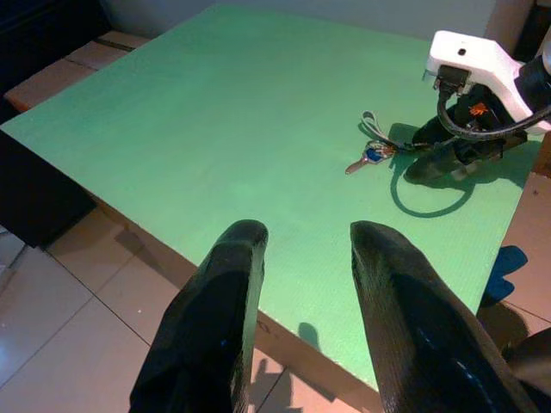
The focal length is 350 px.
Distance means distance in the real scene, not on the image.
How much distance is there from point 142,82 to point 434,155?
0.407m

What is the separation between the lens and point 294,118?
40.7cm

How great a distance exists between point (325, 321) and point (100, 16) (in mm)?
961

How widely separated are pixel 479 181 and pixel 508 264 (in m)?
0.625

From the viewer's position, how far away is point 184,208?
1.101 feet

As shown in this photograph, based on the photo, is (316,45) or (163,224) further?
(316,45)

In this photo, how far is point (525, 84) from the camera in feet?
0.793

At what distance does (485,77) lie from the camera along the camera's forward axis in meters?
0.245

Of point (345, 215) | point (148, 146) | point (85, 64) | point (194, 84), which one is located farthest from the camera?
point (85, 64)

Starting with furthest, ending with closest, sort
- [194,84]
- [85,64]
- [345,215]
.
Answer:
[85,64], [194,84], [345,215]

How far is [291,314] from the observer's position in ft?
0.848

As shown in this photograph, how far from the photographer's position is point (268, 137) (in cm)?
39.1

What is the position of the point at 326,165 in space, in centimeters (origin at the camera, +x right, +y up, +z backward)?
(4.9, 4.6, -35.4)

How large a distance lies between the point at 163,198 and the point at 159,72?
25.8cm

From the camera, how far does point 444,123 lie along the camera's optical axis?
0.792 feet

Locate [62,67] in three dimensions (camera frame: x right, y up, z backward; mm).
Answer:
(-505, 337, -803)

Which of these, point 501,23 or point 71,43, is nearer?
point 501,23

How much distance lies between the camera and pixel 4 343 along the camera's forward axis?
2.741 ft

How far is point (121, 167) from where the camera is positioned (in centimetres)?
38.2

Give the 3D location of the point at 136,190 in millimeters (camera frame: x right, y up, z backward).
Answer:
(-146, 21, -357)

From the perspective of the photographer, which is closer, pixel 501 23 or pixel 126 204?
pixel 126 204

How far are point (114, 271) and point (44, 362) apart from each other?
246 mm

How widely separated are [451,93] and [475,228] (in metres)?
0.115
